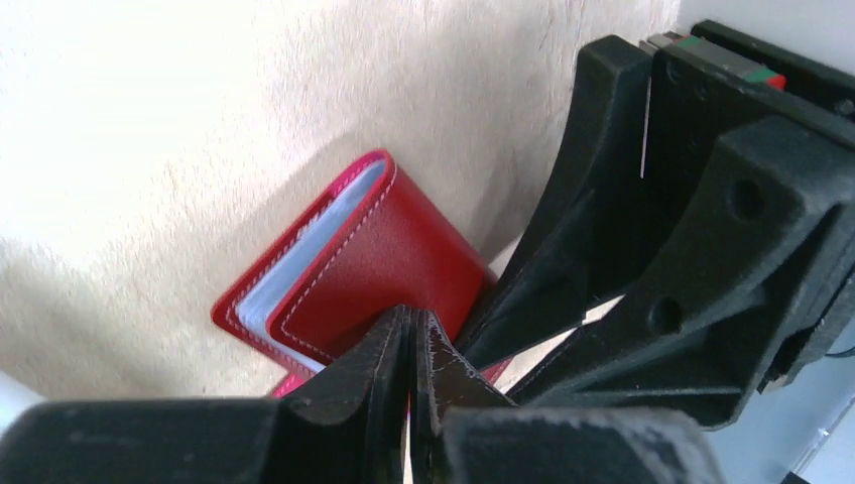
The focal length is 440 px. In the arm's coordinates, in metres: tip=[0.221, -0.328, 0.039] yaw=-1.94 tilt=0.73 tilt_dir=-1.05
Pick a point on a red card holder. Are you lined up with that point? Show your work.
Red card holder: pixel (396, 257)
Going straight down, the gripper lands at: (376, 285)
Offset right in the image ~ -0.002 m
Offset up in the image ~ 0.019 m
Image right, in the arm's axes = (cos(yaw), sin(yaw)) = (cos(-1.94), sin(-1.94)) = (-0.361, -0.933)
Image up, in the arm's axes = (-sin(yaw), cos(yaw)) = (0.933, -0.361)
Move = offset right * image right + offset up * image up = -0.002 * (-0.361, -0.933) + 0.019 * (0.933, -0.361) = (0.018, -0.005) m
New position = tip + move = (0.221, -0.328) + (0.018, -0.005) = (0.239, -0.333) m
Distance to move = sqrt(0.018**2 + (-0.005)**2) = 0.019 m
Lined up (within 0.02 m)? 0.019 < 0.02, so yes
